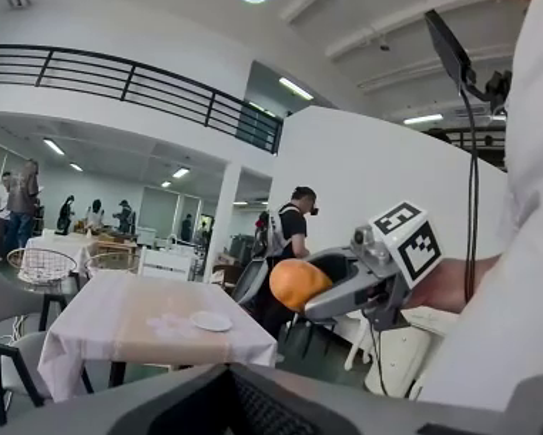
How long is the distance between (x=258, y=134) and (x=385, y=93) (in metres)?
4.033

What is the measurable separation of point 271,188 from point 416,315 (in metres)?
3.347

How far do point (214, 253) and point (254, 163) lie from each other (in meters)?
1.880

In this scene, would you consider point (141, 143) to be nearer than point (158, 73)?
No

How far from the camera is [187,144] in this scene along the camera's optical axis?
11.251 feet

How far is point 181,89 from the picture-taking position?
3313 mm

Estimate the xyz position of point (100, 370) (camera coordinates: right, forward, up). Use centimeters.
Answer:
(-109.8, 88.9, -97.1)

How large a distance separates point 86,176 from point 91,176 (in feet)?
0.529

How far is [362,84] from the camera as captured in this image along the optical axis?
18.458 ft

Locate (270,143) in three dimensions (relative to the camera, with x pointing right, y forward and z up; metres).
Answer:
(-0.004, 4.500, 1.539)

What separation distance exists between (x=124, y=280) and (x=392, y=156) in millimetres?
3007

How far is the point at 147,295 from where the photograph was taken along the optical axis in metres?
0.746

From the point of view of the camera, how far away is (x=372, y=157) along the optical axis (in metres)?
2.814

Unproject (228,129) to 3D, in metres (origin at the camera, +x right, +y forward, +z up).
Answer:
(-0.760, 4.000, 1.699)

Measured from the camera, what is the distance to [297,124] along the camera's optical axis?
4.244 m

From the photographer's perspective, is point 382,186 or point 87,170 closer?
point 382,186

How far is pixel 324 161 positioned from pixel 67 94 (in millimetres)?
4172

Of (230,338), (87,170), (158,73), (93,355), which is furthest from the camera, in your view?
(87,170)

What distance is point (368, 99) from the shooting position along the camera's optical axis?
6.030 meters

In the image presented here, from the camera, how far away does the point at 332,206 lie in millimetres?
3150

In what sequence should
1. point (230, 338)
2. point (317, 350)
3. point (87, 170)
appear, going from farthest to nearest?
point (87, 170) → point (317, 350) → point (230, 338)

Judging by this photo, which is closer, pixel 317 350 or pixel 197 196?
pixel 317 350

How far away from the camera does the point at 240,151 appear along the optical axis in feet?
13.097
